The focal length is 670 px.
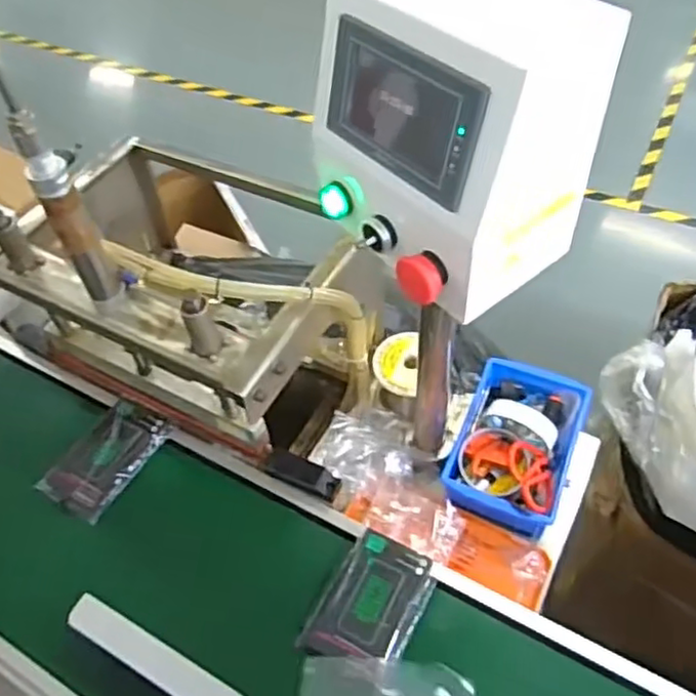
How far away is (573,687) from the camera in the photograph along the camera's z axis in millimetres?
692

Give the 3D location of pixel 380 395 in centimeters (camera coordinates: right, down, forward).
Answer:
(4.5, 6.2, 92.5)

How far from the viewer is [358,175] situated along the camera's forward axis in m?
0.531

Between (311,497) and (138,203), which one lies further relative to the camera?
(138,203)

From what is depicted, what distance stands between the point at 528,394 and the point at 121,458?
0.517m

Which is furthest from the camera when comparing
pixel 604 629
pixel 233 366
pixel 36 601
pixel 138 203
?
pixel 604 629

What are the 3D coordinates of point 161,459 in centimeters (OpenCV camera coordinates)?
(-23.3, 13.7, 83.8)

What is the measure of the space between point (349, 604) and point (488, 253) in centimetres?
39.8

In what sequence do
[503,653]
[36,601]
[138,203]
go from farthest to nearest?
[36,601], [138,203], [503,653]

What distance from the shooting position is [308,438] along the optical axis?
2.949ft

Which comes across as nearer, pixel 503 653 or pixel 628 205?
pixel 503 653

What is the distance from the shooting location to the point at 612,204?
7.116 feet

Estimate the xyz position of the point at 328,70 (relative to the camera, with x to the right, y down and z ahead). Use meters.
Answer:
(-0.015, -0.208, 0.491)

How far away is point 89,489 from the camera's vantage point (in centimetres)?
76.5

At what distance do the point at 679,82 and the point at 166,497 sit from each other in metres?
2.451

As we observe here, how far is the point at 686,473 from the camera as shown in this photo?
3.242 feet

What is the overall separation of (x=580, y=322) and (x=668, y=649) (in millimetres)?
1386

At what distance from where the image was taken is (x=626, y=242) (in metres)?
2.156

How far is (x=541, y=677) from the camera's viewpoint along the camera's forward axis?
2.338ft

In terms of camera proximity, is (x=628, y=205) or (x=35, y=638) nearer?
(x=35, y=638)

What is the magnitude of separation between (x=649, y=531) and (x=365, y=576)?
49.8cm

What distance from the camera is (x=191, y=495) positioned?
0.823 m

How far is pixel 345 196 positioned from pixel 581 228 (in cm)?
188.6
